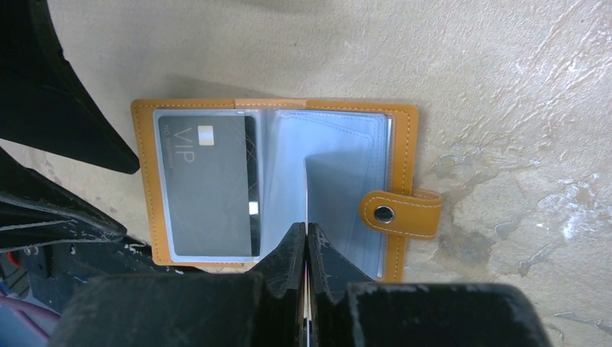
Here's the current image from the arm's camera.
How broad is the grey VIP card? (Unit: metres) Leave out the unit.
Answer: 0.057
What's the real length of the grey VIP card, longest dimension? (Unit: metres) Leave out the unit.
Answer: 0.084
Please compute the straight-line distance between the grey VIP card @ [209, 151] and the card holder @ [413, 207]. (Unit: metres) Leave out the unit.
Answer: 0.114
